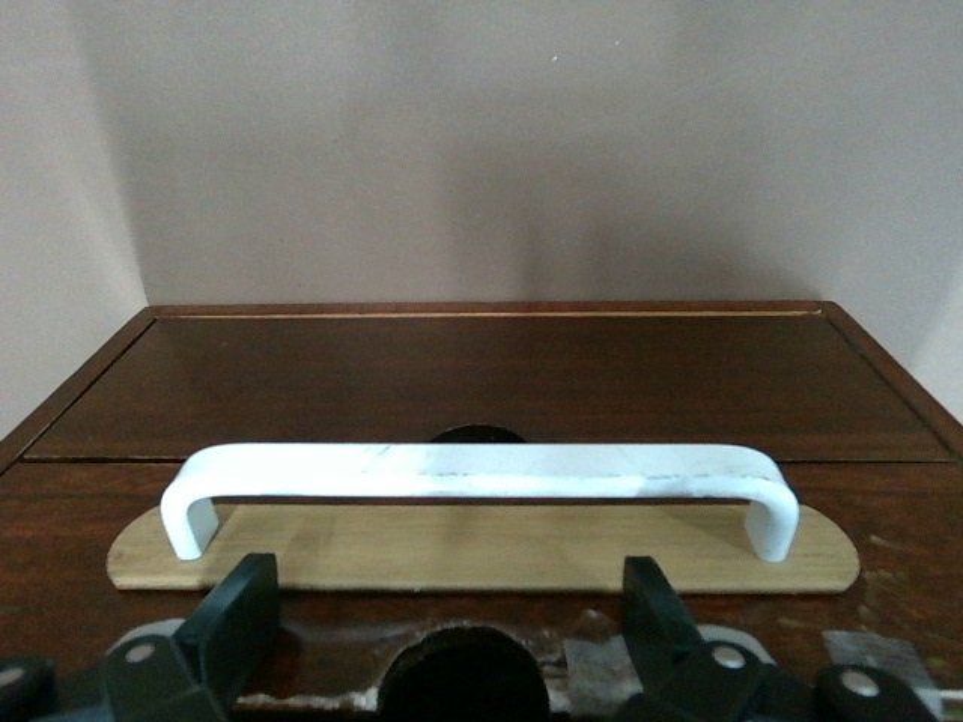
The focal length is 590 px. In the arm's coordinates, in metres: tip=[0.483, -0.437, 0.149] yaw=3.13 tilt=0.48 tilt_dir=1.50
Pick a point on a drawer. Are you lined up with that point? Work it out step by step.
Drawer: at (482, 408)
Where the gripper would land: (474, 319)
Gap right in the image ≈ 0.007 m
Gap up in the image ≈ 0.009 m (measured in the arm's xy plane; from this camera angle, the point appears below the landing spot)
Image right, in the arm's axes = (cos(yaw), sin(yaw)) = (cos(3.13), sin(3.13)) = (-1.000, 0.012)
Image up, in the arm's axes = (-sin(yaw), cos(yaw)) = (-0.012, -1.000)
Move = gap right * image right + gap up * image up = 0.007 * (-1.000, 0.012) + 0.009 * (-0.012, -1.000) = (-0.007, -0.009) m
Target = tip + move = (0.483, -0.437) + (-0.007, -0.009) = (0.476, -0.446) m
Length of the move = sqrt((-0.007)^2 + (-0.009)^2) = 0.011 m
Lined up (within 0.02 m)? 0.011 < 0.02, so yes
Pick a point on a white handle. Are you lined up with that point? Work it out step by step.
White handle: at (477, 479)
Where the gripper would land: (474, 319)
Gap right in the image ≈ 0.008 m
Gap up in the image ≈ 0.044 m (measured in the arm's xy plane; from this camera angle, the point appears below the landing spot)
Image right, in the arm's axes = (cos(yaw), sin(yaw)) = (cos(3.13), sin(3.13)) = (-1.000, 0.012)
Image up, in the arm's axes = (-sin(yaw), cos(yaw)) = (-0.012, -1.000)
Move = gap right * image right + gap up * image up = 0.008 * (-1.000, 0.012) + 0.044 * (-0.012, -1.000) = (-0.009, -0.044) m
Target = tip + move = (0.483, -0.437) + (-0.009, -0.044) = (0.474, -0.481) m
Length of the move = sqrt((-0.009)^2 + (-0.044)^2) = 0.045 m
Lined up (within 0.02 m)? 0.045 >= 0.02, so no
